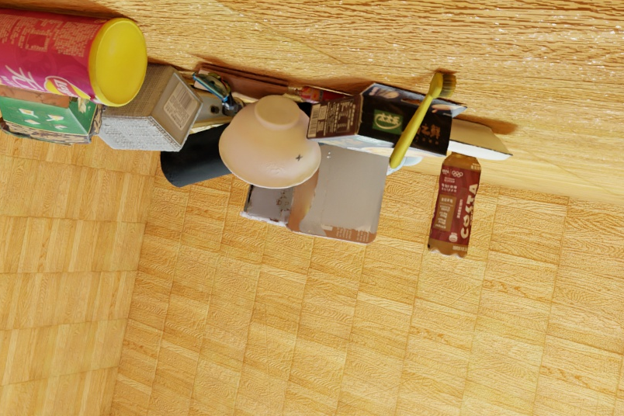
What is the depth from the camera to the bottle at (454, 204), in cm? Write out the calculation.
Edges: (463, 154), (446, 254)
Real size across the line of sight ≈ 15.0 cm
Size in the image = √((463 − 446)² + (254 − 154)²) = 101 px
Focal length ≈ 710 px
Distance from the camera = focal length × real size ÷ size in the image = 710 × 15.0 ÷ 101 = 105.4 cm
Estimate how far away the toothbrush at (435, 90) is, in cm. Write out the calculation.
Edges: (449, 72), (395, 170)
Real size across the line of sight ≈ 9.8 cm
Size in the image = √((449 − 395)² + (170 − 72)²) = 112 px
Distance from the camera = focal length × real size ÷ size in the image = 710 × 9.8 ÷ 112 = 62.1 cm
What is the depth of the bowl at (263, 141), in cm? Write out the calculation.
Edges: (218, 148), (320, 148)
Real size across the line of sight ≈ 11.4 cm
Size in the image = 320 − 218 = 102 px
Distance from the camera = focal length × real size ÷ size in the image = 710 × 11.4 ÷ 102 = 79.4 cm
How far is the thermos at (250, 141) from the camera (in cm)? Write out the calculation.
Edges: (171, 183), (308, 115)
Real size across the line of sight ≈ 20.3 cm
Size in the image = √((308 − 171)² + (183 − 115)²) = 153 px
Distance from the camera = focal length × real size ÷ size in the image = 710 × 20.3 ÷ 153 = 94.2 cm
